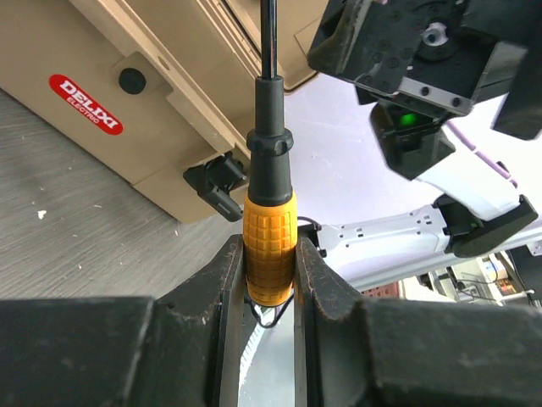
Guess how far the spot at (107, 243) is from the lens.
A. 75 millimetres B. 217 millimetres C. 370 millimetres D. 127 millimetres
C
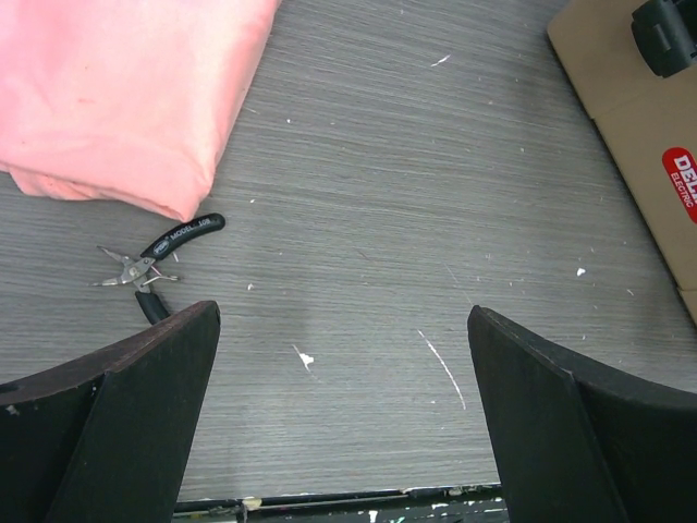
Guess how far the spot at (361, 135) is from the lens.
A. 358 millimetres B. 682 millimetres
A
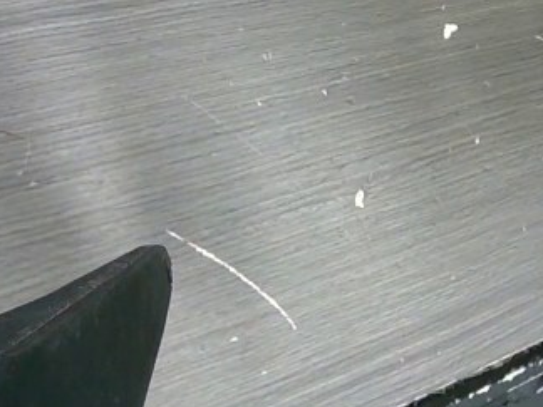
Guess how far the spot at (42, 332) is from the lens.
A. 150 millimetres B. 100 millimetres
B
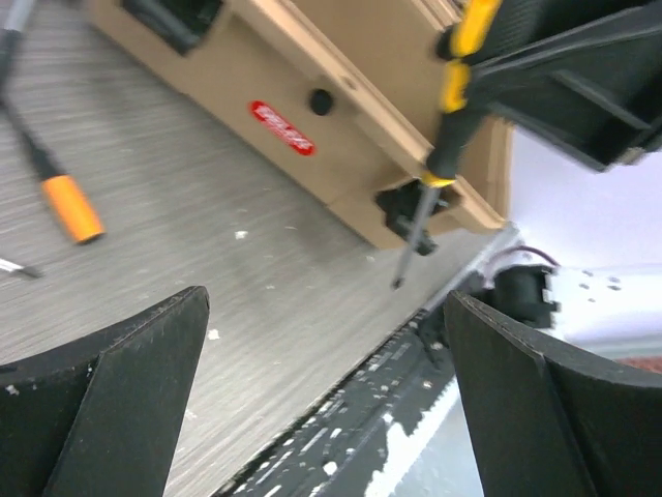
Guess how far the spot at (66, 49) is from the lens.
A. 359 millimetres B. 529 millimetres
A
